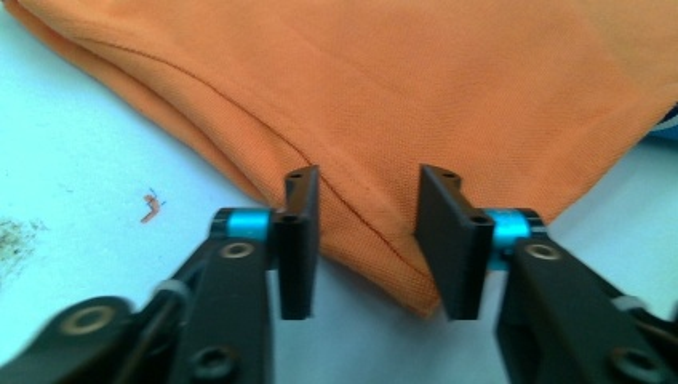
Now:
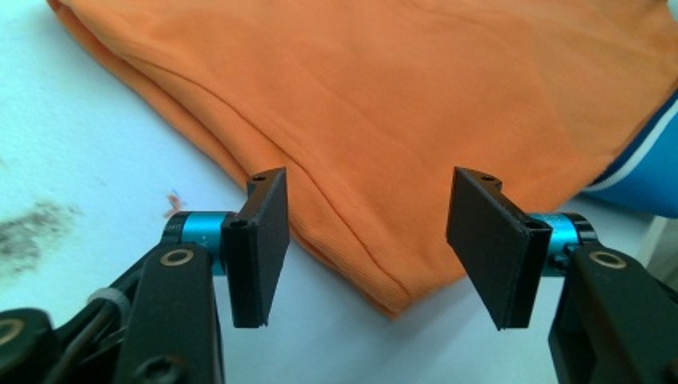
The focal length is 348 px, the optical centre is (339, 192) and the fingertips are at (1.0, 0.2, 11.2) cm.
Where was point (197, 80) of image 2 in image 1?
[163, 57]
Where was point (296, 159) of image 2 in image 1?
[287, 137]
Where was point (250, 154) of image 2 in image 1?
[232, 137]
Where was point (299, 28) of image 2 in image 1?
out of view
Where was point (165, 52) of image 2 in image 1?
[123, 28]
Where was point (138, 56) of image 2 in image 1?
[92, 38]
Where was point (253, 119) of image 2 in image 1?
[232, 94]
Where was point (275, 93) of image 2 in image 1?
[257, 60]
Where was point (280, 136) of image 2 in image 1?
[266, 111]
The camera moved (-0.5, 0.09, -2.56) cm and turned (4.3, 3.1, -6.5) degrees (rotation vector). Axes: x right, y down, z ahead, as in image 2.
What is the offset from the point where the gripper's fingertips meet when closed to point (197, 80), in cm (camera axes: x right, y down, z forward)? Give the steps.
Match in image 1: (163, 57)
Lens distortion: small
With the camera's turn undone = (163, 57) rotated by (-4.3, -3.1, 6.5) degrees = (159, 63)
Parallax in x = 159 − 197 = -38 px
Pixels from centre = 159 − 339 = -180 px
Depth = (focal length × move right − pixels from centre × move ahead) ÷ parallax = (348 × (-0.5) − (-180) × (-2.56)) ÷ (-38) = (-174 − 460.8) ÷ (-38) = -634.8 ÷ (-38) = 16.7 cm
Right of the camera = (x − centre x) × depth ÷ focal length = (197 − 339) × 16.7 ÷ 348 = -6.8 cm
Down from the camera = (y − centre y) × depth ÷ focal length = (80 − 192) × 16.7 ÷ 348 = -5.4 cm
From the fingertips = (right, down, depth) − fingertips = (-6.8, -5.4, 16.7) − (1.0, 0.2, 11.2) = (-7.8, -5.6, 5.5) cm
If I closed now, would that point be between the fingertips? no
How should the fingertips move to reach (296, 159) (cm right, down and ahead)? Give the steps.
Match in image 1: (287, 137)
Lens distortion: small
With the camera's turn undone = (287, 137) rotated by (-4.3, -3.1, 6.5) degrees = (273, 157)
Parallax in x = 273 − 296 = -23 px
Pixels from centre = 273 − 339 = -66 px
Depth = (focal length × move right − pixels from centre × move ahead) ÷ parallax = (348 × (-0.5) − (-66) × (-2.56)) ÷ (-23) = (-174 − 168.96) ÷ (-23) = -342.96 ÷ (-23) = 14.9 cm
Right of the camera = (x − centre x) × depth ÷ focal length = (296 − 339) × 14.9 ÷ 348 = -1.8 cm
Down from the camera = (y − centre y) × depth ÷ focal length = (159 − 192) × 14.9 ÷ 348 = -1.4 cm
From the fingertips = (right, down, depth) − fingertips = (-1.8, -1.4, 14.9) − (1.0, 0.2, 11.2) = (-2.8, -1.6, 3.7) cm
If I closed now, would that point be between the fingertips? no
